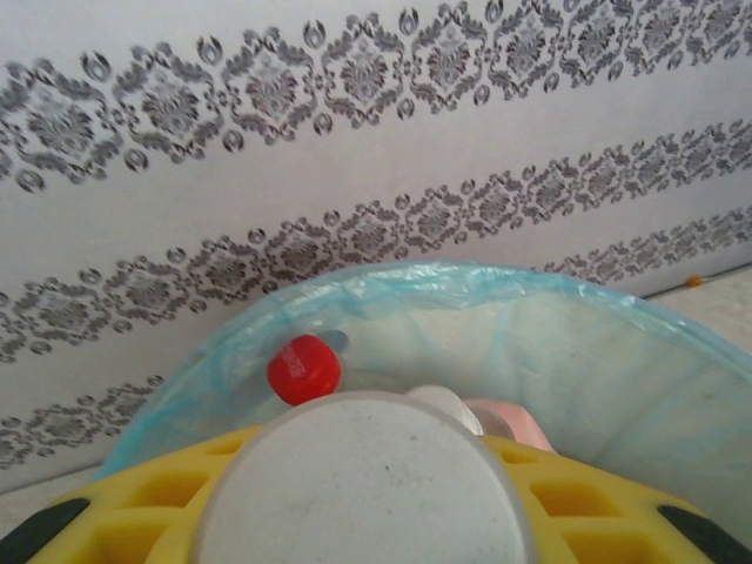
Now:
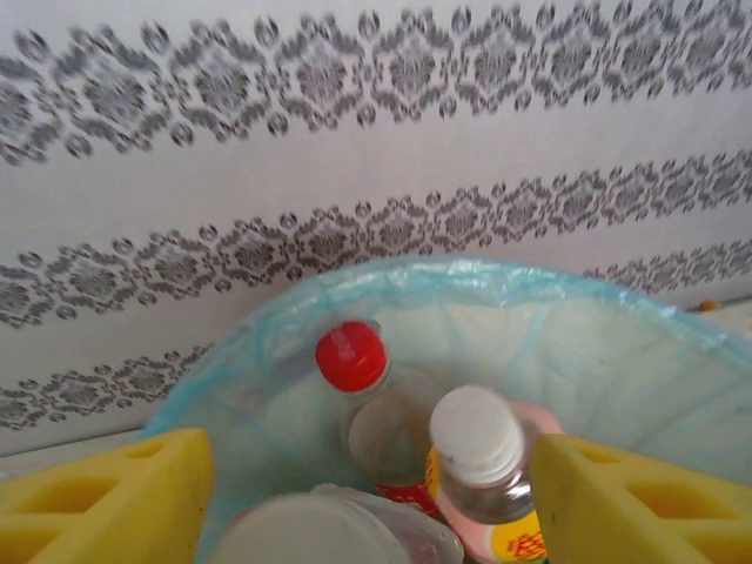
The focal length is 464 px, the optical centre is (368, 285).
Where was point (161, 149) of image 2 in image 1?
[116, 176]
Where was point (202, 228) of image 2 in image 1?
[169, 251]
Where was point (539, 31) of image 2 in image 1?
[490, 24]
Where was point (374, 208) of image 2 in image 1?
[342, 216]
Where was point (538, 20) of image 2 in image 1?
[487, 14]
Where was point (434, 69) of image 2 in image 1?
[386, 72]
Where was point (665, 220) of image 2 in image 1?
[641, 200]
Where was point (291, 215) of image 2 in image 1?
[259, 230]
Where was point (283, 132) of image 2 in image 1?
[240, 148]
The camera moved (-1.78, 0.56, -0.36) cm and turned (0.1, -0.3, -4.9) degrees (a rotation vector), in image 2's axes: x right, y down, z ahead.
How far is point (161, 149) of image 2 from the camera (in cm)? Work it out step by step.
Same point in image 1: (116, 176)
Lens distortion: small
Without the rotation = (116, 176) rotated by (-0.1, 0.3, 4.9) degrees = (129, 156)
Shift in x = 129 − 161 = -32 px
Pixels from centre = 129 − 368 = -239 px
Depth = (focal length × move right − pixels from centre × move ahead) / shift = (464 × (-1.78) − (-239) × (-0.36)) / (-32) = (-825.92 − 86.04) / (-32) = -911.96 / (-32) = 28.5 cm
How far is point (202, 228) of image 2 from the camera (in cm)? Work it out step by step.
Same point in image 1: (169, 251)
Lens distortion: small
Without the rotation = (169, 251) rotated by (-0.1, 0.3, 4.9) degrees = (175, 235)
Shift in x = 175 − 202 = -27 px
Pixels from centre = 175 − 368 = -193 px
Depth = (focal length × move right − pixels from centre × move ahead) / shift = (464 × (-1.78) − (-193) × (-0.36)) / (-27) = (-825.92 − 69.48) / (-27) = -895.4 / (-27) = 33.2 cm
